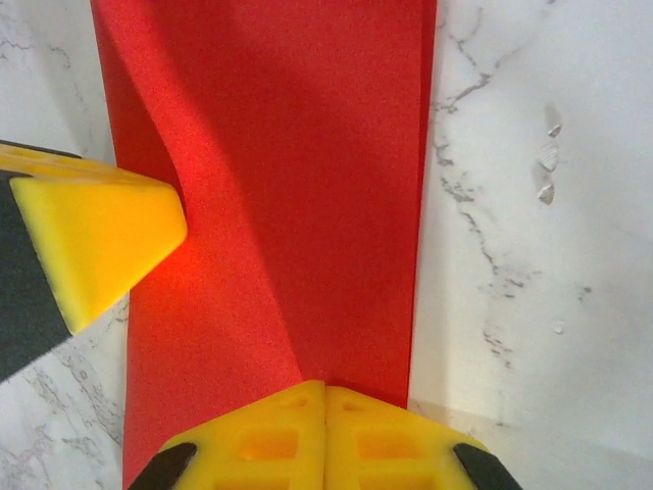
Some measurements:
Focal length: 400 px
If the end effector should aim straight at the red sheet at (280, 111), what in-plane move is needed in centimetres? 1 centimetre to the left / 6 centimetres up.
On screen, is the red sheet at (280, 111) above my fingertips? Yes.
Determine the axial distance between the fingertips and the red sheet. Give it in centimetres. Roughly 2 centimetres.
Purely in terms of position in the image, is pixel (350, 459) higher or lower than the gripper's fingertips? Pixel (350, 459) is lower in the image.
